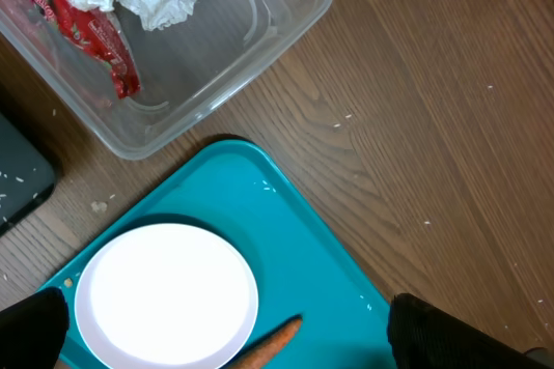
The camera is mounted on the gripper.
Q1. The carrot @ (264, 351) and the red wrapper @ (88, 27): which one is closer to the gripper's fingertips?
Options: the carrot | the red wrapper
A1. the red wrapper

Q2. Moving the tray @ (229, 195) toward the red wrapper @ (88, 27): up or down, as seen in the picture?
Options: down | up
A2. up

Q3. With the red wrapper @ (88, 27) as the goal, is the required motion of the tray @ (229, 195) to the left or to the right in the image?
Options: right | left
A3. left

